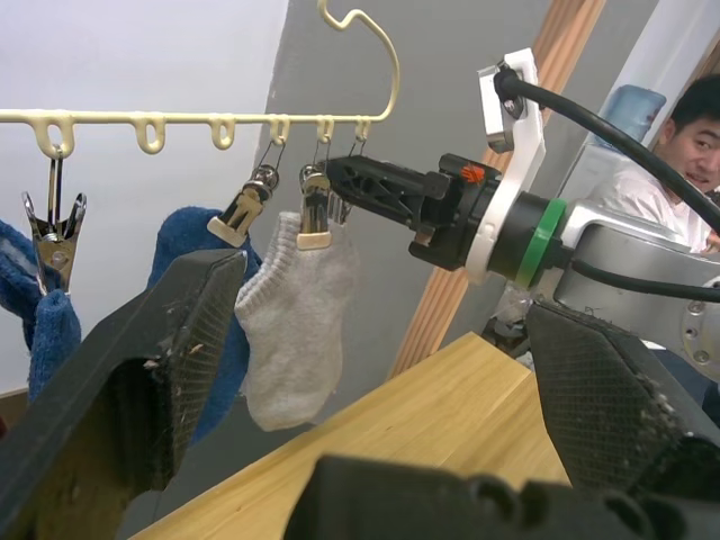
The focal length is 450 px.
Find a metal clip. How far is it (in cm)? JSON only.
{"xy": [231, 225], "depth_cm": 22.5}
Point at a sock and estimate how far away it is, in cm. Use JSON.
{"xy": [290, 306], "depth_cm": 27.3}
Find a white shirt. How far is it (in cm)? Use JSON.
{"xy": [633, 194], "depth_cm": 93.7}
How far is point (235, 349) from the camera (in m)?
0.281
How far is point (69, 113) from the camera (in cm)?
14.8
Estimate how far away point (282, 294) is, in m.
0.264
